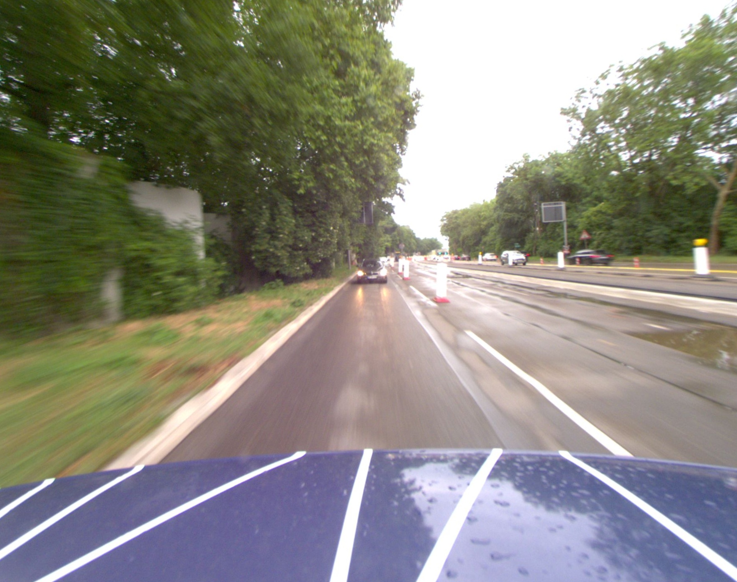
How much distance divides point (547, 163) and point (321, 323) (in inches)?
2051

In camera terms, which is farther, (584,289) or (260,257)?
(260,257)

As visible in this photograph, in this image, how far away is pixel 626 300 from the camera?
489 inches

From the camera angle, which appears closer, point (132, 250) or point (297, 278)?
point (132, 250)

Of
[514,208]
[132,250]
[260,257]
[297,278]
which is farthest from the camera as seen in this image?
[514,208]

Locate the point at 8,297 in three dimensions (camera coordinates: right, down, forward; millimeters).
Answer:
(-6937, 92, 7402)

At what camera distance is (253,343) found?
6.62 metres

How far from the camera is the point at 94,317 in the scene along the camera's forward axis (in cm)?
887

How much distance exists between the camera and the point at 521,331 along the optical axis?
27.7 feet

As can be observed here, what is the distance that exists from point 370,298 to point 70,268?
10.0 metres

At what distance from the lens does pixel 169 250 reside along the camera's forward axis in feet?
33.4

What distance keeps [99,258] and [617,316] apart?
40.8ft

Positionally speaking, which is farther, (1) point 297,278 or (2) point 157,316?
(1) point 297,278

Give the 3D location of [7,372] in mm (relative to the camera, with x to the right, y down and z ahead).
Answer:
(-5375, 1190, 5823)

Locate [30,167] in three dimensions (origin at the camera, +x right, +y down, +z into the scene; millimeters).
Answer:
(-6715, -2470, 7406)

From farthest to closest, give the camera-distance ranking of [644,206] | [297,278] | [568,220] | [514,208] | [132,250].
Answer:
[514,208]
[568,220]
[644,206]
[297,278]
[132,250]

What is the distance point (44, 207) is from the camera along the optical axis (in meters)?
7.68

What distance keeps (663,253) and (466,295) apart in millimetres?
27880

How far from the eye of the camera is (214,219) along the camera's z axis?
20.2 metres

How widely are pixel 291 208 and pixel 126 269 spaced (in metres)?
11.3

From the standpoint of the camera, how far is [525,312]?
1078cm

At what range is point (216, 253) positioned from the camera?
723 inches

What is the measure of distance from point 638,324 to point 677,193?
3861 cm
